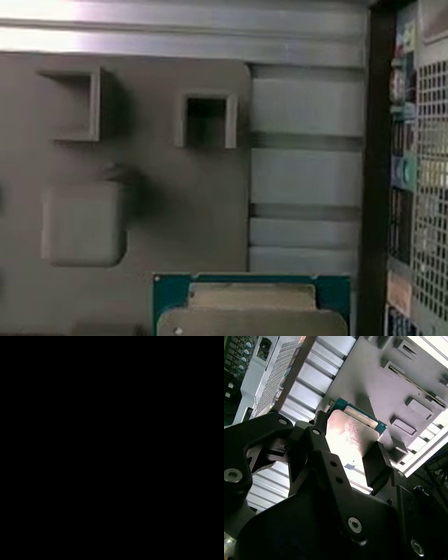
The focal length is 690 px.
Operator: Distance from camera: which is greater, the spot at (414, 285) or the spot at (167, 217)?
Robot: The spot at (167, 217), by depth.
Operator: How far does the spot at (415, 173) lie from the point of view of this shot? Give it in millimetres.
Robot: Its depth is about 333 mm.
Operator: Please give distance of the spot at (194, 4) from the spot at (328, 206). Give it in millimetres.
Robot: Around 138 mm, point to point.
